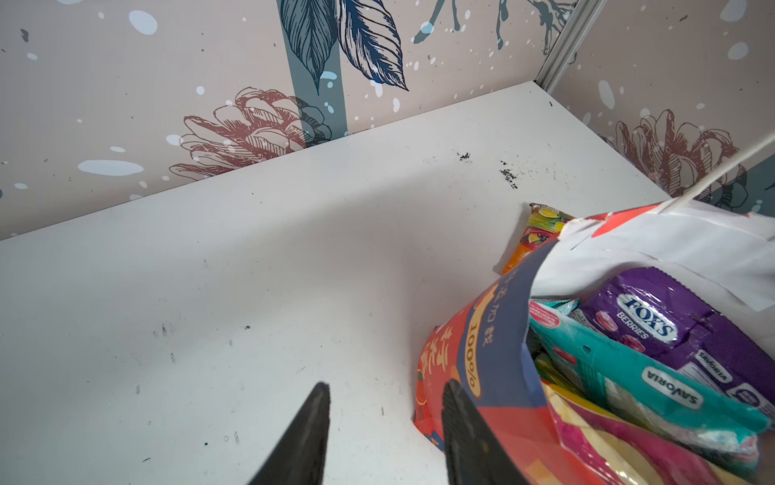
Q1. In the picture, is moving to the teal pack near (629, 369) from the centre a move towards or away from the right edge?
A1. Towards.

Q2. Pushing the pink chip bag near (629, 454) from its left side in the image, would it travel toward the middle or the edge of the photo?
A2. The edge.

